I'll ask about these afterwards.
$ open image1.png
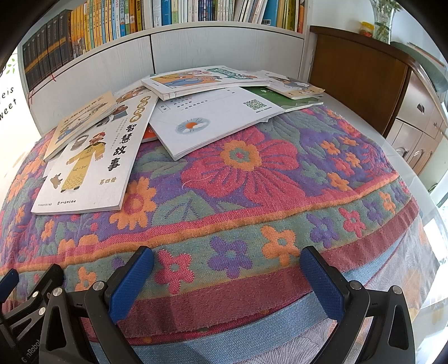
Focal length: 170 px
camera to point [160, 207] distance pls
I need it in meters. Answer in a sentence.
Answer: In camera coordinates, point [160, 207] has a depth of 0.126 meters.
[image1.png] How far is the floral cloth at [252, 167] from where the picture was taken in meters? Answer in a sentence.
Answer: The estimated depth of the floral cloth at [252, 167] from the camera is 0.157 meters.
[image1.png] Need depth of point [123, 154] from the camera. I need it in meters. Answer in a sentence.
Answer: From the lens, point [123, 154] is about 0.161 meters away.
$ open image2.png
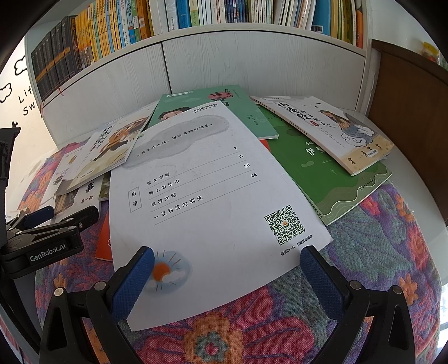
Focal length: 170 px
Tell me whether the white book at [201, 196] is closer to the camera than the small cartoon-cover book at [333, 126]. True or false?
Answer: true
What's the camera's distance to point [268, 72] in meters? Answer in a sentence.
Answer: In this image, the depth of point [268, 72] is roughly 0.317 meters.
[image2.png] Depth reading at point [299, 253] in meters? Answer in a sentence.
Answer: The camera sees point [299, 253] at a depth of 0.106 meters.
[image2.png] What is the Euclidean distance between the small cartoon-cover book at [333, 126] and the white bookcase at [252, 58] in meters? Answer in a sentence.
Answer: From the small cartoon-cover book at [333, 126] to the white bookcase at [252, 58] it is 0.220 meters.
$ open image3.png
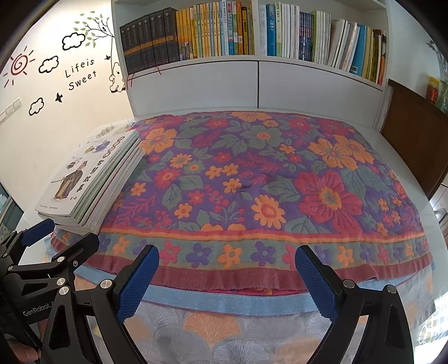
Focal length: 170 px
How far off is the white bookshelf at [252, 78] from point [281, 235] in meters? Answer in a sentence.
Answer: The actual distance between point [281, 235] and the white bookshelf at [252, 78] is close to 0.504 meters.
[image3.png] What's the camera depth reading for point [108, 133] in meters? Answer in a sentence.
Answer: Point [108, 133] appears at a camera distance of 0.553 meters.
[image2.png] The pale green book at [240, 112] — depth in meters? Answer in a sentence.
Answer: The camera sees the pale green book at [240, 112] at a depth of 0.234 meters.
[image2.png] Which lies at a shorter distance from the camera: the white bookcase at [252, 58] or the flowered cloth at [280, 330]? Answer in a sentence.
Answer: Between the white bookcase at [252, 58] and the flowered cloth at [280, 330], the one more in the foreground is the flowered cloth.
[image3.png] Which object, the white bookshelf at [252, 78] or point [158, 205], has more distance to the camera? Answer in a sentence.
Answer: Of the white bookshelf at [252, 78] and point [158, 205], the more distant from the viewpoint is the white bookshelf at [252, 78].
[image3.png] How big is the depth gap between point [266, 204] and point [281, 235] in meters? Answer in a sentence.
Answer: The depth of point [266, 204] exceeds that of point [281, 235] by 0.039 meters.
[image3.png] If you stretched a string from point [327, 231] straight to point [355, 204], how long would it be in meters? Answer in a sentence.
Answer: The distance from point [327, 231] to point [355, 204] is 0.085 meters.
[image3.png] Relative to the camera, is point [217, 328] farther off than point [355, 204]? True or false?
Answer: false
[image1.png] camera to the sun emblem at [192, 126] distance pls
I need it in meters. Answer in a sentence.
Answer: From where the picture was taken, the sun emblem at [192, 126] is about 0.194 meters away.
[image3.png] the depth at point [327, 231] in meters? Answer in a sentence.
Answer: The camera's distance to point [327, 231] comes out to 0.193 meters.
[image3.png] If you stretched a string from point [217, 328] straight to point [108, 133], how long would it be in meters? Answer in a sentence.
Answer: The distance of point [217, 328] from point [108, 133] is about 0.707 meters.
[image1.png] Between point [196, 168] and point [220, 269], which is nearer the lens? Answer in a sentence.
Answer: Comparing point [220, 269] and point [196, 168], the smaller distance from the camera belongs to point [220, 269].
